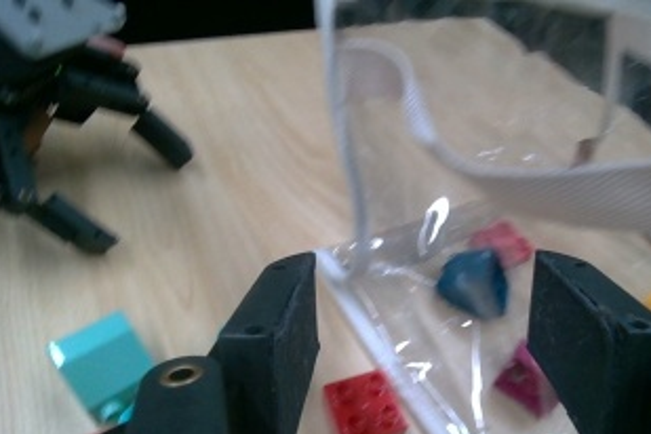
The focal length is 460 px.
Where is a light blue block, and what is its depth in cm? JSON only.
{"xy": [100, 357], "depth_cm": 19.8}
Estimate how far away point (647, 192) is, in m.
0.121
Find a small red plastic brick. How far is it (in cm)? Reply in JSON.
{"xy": [369, 426], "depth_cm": 20.6}
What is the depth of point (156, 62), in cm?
42.1
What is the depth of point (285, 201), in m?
0.321
